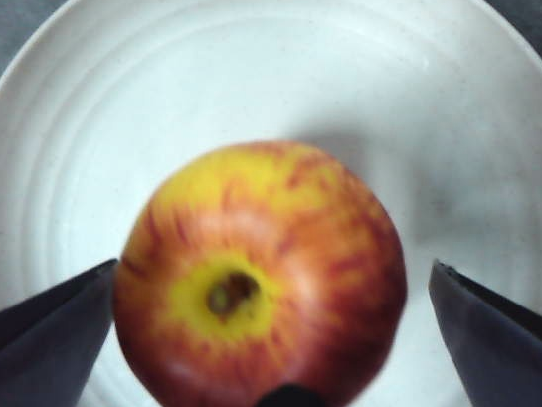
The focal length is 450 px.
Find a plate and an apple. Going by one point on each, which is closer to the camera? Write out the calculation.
Plate: at (355, 52), depth ≈ 14.6 cm
Apple: at (261, 278), depth ≈ 9.3 cm
Depths: 9.3 < 14.6
Closer to the camera: apple
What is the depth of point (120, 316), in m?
0.10
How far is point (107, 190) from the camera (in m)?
0.16
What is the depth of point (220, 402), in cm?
9.2
